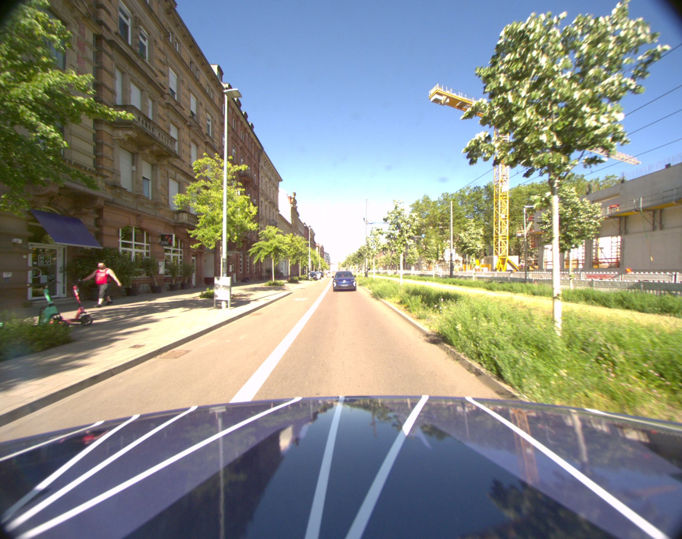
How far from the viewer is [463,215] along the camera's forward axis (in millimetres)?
59620

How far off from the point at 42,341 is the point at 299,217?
2718 inches

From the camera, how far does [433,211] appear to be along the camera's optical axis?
6082cm

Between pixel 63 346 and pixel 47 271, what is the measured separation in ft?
31.4

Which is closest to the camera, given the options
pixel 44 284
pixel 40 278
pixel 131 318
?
pixel 131 318

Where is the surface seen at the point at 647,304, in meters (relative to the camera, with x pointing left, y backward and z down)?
(-11.99, -9.50, 1.36)

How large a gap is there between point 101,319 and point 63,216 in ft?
18.4

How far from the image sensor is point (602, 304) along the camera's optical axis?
1077cm

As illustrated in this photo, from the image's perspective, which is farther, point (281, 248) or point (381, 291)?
point (281, 248)

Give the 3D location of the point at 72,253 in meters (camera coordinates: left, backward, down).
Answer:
(11.23, -10.41, -0.68)

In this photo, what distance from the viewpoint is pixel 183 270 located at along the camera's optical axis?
17222mm

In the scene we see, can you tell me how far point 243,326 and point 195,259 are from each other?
15.0 metres

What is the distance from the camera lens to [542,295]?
1407 cm

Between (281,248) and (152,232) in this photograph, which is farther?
(281,248)

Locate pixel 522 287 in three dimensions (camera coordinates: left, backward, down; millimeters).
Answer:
(-12239, -16483, 1232)

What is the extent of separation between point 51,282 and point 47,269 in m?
0.61

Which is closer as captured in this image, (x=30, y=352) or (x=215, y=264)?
(x=30, y=352)

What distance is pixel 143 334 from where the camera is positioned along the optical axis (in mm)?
6299

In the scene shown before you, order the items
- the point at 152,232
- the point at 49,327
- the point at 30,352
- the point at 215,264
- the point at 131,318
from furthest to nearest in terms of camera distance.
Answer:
the point at 215,264 → the point at 152,232 → the point at 131,318 → the point at 49,327 → the point at 30,352

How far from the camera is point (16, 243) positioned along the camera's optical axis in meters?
8.46

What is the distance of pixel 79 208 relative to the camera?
10350mm

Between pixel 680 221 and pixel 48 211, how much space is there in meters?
43.0

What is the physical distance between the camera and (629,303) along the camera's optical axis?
32.4 ft
